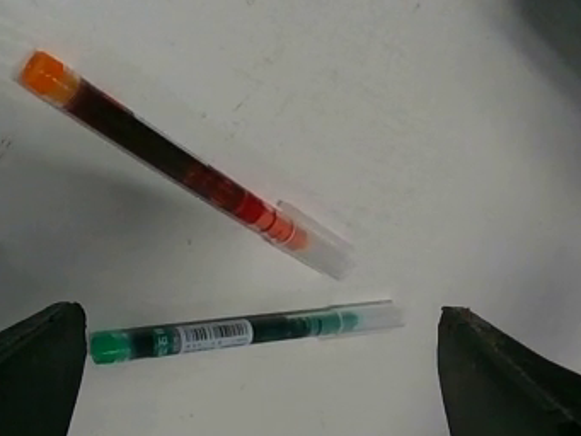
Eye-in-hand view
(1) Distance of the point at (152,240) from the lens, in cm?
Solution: 20.9
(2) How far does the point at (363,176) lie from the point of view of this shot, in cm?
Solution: 25.0
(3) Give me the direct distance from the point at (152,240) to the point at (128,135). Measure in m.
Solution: 0.041
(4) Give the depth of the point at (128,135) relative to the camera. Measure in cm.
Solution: 18.1
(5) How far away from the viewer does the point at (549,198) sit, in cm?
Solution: 33.6
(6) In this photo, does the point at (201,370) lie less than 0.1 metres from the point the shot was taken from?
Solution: No.
